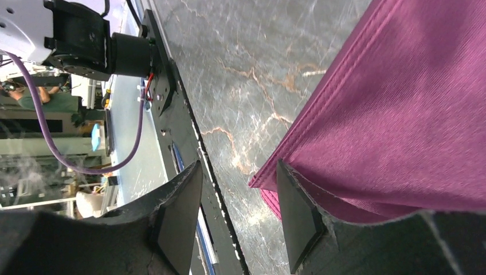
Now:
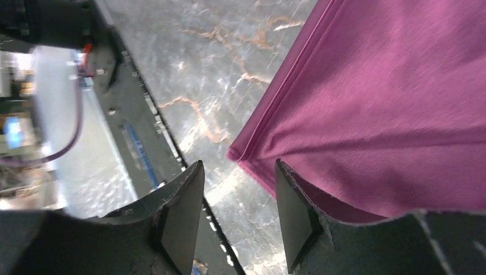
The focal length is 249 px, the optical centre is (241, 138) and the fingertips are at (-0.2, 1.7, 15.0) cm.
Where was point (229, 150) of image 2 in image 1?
[253, 178]
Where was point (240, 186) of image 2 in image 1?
[264, 220]
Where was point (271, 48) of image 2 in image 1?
[299, 92]
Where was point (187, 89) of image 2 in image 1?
[225, 120]
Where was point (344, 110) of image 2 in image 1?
[360, 158]
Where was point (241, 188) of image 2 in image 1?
[264, 222]
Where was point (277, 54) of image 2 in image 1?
[304, 98]
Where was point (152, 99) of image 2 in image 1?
[196, 126]
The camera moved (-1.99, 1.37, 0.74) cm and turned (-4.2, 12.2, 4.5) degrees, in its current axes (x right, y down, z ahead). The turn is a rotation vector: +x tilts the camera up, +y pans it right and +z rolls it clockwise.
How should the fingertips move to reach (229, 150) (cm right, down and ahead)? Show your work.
Match in image 1: (253, 178)
Lens distortion: small
Without the rotation = (253, 178) rotated by (4.2, -12.2, -4.5) degrees = (202, 161)
Disparity in x = 202 − 229 = -27 px
Pixels from centre = 202 − 241 = -39 px
Depth = (focal length × move right − pixels from centre × move ahead) ÷ disparity = (249 × (-1.99) − (-39) × 0.74) ÷ (-27) = (-495.51 − (-28.86)) ÷ (-27) = -466.65 ÷ (-27) = 17.3 cm
Right of the camera = (x − centre x) × depth ÷ focal length = (229 − 241) × 17.3 ÷ 249 = -0.8 cm
Down from the camera = (y − centre y) × depth ÷ focal length = (150 − 138) × 17.3 ÷ 249 = 0.8 cm
From the fingertips = (right, down, depth) − fingertips = (-0.8, 0.8, 17.3) − (-0.2, 1.7, 15.0) = (-0.6, -0.9, 2.3) cm
Would the fingertips close on that exact spot? no
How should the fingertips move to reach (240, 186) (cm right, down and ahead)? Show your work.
Match in image 1: (264, 220)
Lens distortion: small
Without the rotation = (264, 220) rotated by (4.2, -12.2, -4.5) degrees = (216, 200)
Disparity in x = 216 − 240 = -24 px
Pixels from centre = 216 − 241 = -25 px
Depth = (focal length × move right − pixels from centre × move ahead) ÷ disparity = (249 × (-1.99) − (-25) × 0.74) ÷ (-24) = (-495.51 − (-18.5)) ÷ (-24) = -477.01 ÷ (-24) = 19.9 cm
Right of the camera = (x − centre x) × depth ÷ focal length = (240 − 241) × 19.9 ÷ 249 = -0.1 cm
Down from the camera = (y − centre y) × depth ÷ focal length = (186 − 138) × 19.9 ÷ 249 = 3.8 cm
From the fingertips = (right, down, depth) − fingertips = (-0.1, 3.8, 19.9) − (-0.2, 1.7, 15.0) = (0.1, 2.1, 4.9) cm
Would the fingertips close on that exact spot? no
